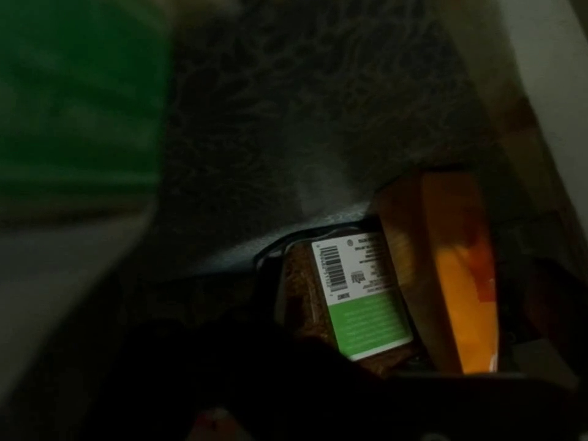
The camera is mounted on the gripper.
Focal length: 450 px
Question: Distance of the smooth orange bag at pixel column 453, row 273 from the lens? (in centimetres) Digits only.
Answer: 18.9

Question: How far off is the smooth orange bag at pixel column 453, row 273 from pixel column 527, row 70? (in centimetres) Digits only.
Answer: 8.5

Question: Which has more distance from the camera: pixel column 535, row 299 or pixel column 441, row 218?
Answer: pixel column 441, row 218

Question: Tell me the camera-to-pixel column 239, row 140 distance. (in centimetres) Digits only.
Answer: 12.5

